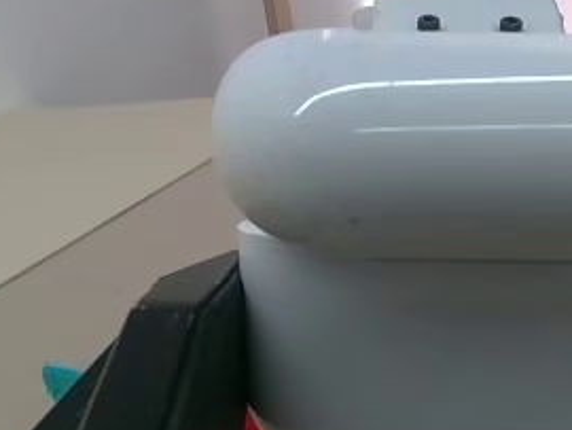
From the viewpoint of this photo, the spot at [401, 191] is 7.4 centimetres away.
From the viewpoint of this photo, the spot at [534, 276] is 8.1 centimetres away.
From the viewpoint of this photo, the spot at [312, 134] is 7.4 centimetres away.
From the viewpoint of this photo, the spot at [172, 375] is 7.1 centimetres away.
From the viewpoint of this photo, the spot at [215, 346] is 8.1 centimetres away.
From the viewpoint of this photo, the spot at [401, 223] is 7.6 centimetres away.
